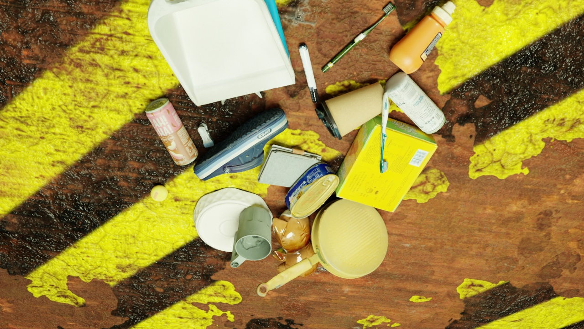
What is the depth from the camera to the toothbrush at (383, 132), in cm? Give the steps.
Opposite edges: (385, 92), (383, 172)
Actual size across the line of sight ≈ 16.8 cm
Apparent size = √((385 - 383)² + (172 - 92)²) = 80 px
Focal length ≈ 420 px
Distance = focal length × actual size / apparent size = 420 × 16.8 / 80 = 88.2 cm
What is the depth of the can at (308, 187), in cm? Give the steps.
Opposite edges: (333, 171), (289, 214)
Actual size across the line of sight ≈ 14.5 cm
Apparent size = √((333 - 289)² + (214 - 171)²) = 62 px
Distance = focal length × actual size / apparent size = 420 × 14.5 / 62 = 98.2 cm
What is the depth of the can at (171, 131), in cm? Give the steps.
Opposite edges: (153, 100), (190, 163)
Actual size across the line of sight ≈ 15.9 cm
Apparent size = √((190 - 153)² + (163 - 100)²) = 73 px
Distance = focal length × actual size / apparent size = 420 × 15.9 / 73 = 91.5 cm
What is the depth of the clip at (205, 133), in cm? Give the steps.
Opposite edges: (200, 123), (210, 147)
Actual size across the line of sight ≈ 5.7 cm
Apparent size = √((210 - 200)² + (147 - 123)²) = 26 px
Distance = focal length × actual size / apparent size = 420 × 5.7 / 26 = 92.1 cm
